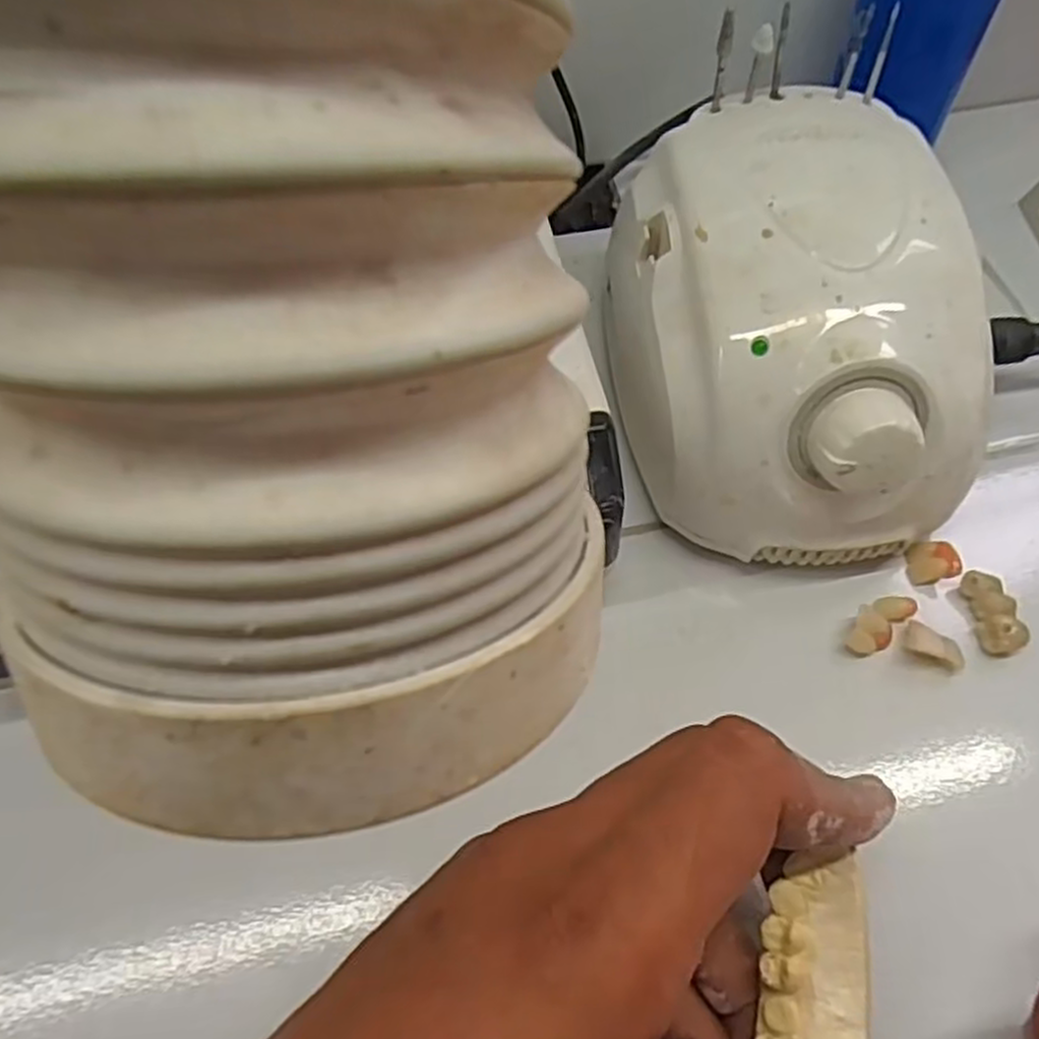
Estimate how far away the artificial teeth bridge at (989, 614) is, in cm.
24.2
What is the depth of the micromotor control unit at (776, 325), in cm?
24.8
